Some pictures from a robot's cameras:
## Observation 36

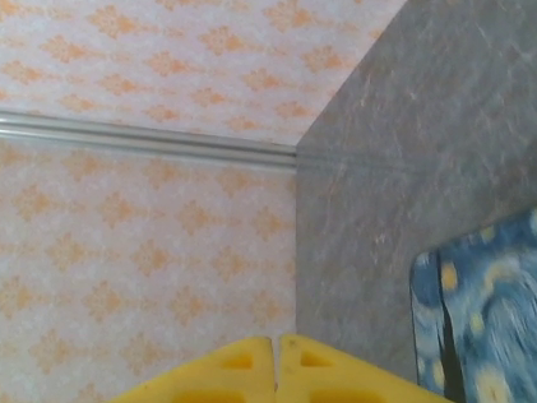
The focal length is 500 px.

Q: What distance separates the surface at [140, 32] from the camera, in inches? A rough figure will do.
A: 22
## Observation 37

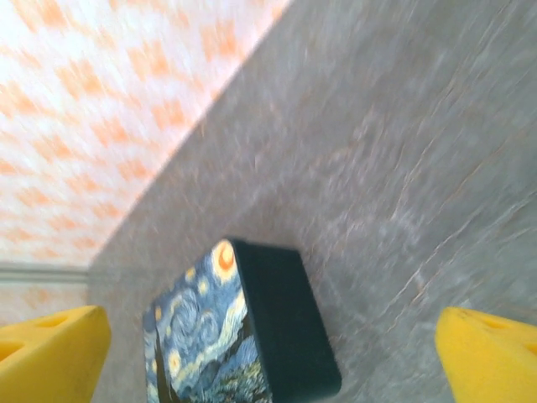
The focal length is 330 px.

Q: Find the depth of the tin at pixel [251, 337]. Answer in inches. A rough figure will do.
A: 9
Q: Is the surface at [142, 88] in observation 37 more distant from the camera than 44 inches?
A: no
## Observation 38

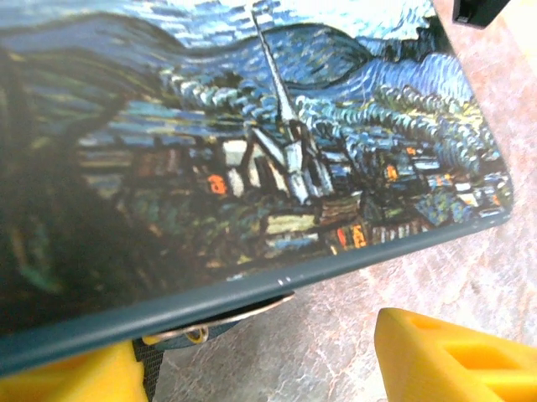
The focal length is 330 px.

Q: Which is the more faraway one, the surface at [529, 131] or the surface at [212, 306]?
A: surface at [529, 131]
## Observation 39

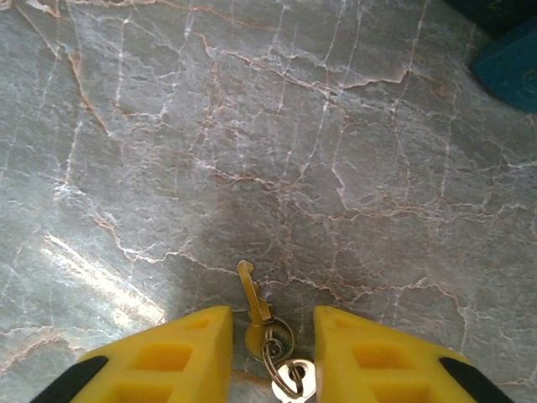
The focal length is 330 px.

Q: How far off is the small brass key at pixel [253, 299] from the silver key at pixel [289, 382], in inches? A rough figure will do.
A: 1
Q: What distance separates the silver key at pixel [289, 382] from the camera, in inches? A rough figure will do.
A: 4
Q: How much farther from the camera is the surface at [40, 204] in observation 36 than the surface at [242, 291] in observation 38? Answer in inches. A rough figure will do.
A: 29
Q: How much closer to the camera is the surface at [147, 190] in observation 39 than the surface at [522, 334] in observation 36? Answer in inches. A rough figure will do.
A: 4
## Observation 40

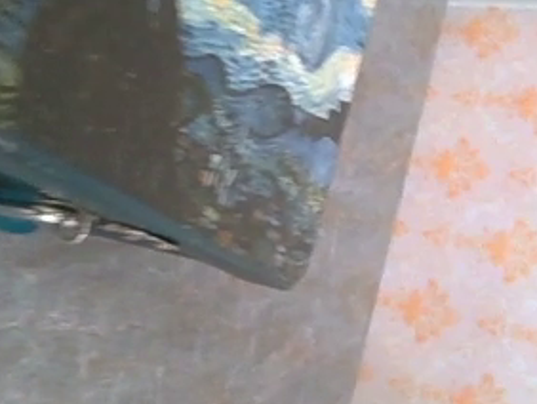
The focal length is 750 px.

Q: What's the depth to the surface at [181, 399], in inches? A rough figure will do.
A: 14
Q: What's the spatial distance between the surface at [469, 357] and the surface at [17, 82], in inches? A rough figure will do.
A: 26
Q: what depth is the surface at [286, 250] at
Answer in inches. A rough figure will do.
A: 9
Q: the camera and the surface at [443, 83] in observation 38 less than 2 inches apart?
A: no
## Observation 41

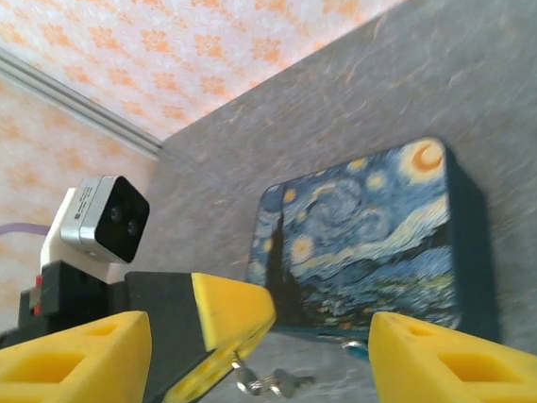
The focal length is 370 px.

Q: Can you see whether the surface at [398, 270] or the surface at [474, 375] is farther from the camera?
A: surface at [398, 270]
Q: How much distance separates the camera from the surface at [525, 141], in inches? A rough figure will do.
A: 11
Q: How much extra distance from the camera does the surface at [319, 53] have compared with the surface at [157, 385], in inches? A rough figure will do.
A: 15
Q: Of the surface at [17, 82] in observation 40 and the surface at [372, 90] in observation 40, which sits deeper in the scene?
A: surface at [372, 90] in observation 40
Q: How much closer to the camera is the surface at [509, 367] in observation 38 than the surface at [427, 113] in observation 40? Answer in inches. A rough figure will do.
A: 28
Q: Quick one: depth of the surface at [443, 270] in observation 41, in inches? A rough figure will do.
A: 8
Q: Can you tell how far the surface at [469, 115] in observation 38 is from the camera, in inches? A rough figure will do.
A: 3
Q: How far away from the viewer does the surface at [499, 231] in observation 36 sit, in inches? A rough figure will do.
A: 8
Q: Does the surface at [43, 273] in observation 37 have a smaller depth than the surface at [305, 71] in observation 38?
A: no
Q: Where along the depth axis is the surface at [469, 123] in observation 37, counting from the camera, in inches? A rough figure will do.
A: 8
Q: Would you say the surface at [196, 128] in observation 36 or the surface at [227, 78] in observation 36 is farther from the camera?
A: surface at [196, 128] in observation 36
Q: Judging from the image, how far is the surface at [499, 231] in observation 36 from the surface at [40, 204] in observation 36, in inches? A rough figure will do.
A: 28
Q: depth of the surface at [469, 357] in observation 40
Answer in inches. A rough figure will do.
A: 28
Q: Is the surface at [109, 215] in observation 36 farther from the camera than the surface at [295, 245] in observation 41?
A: yes
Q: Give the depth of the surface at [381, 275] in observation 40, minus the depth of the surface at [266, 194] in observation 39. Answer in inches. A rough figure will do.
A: 23
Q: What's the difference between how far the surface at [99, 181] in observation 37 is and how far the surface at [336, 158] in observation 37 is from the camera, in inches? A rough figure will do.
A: 12
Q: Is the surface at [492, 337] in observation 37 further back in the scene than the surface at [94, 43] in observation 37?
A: no
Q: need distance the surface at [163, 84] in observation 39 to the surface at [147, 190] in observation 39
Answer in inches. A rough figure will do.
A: 1
